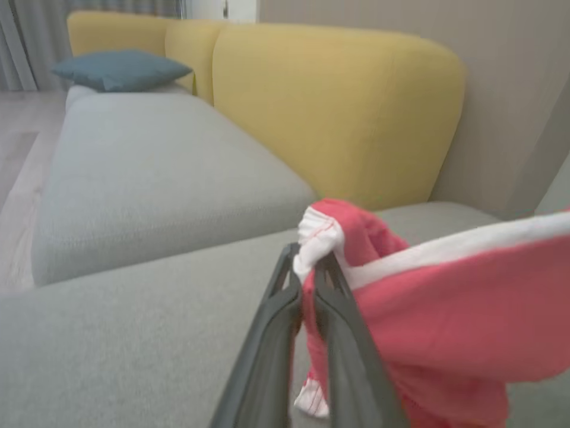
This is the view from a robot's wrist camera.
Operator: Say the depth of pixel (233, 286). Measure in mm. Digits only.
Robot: 353
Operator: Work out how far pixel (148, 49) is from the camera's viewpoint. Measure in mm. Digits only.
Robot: 2310
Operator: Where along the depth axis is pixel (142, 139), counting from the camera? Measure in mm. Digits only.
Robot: 792
